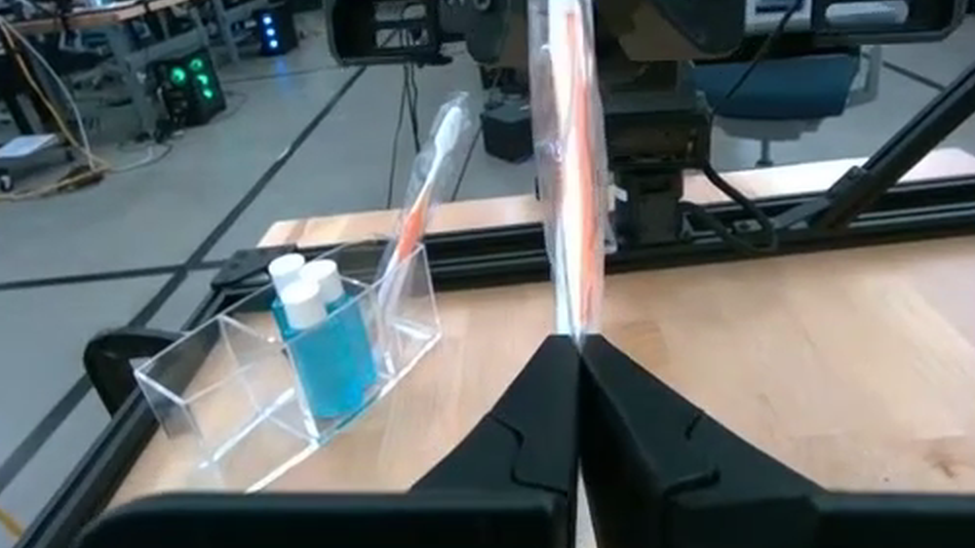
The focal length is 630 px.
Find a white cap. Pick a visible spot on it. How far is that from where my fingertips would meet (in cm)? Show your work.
Where the fingertips would meet: pixel (568, 356), depth: about 11.0 cm
White cap: pixel (299, 295), depth: about 36.1 cm
Ahead = object depth - fingertip depth = 36.1 - 11.0 = 25.1 cm
Right of the fingertips: about -13.1 cm
Down from the fingertips: about 0.9 cm
Distance = sqrt(ahead^2 + right^2 + down^2) = sqrt(25.1^2 + (-13.1)^2 + 0.9^2) = 28.3 cm
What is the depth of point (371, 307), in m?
0.392
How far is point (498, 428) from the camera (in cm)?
7.1
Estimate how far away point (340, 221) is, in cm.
66.2
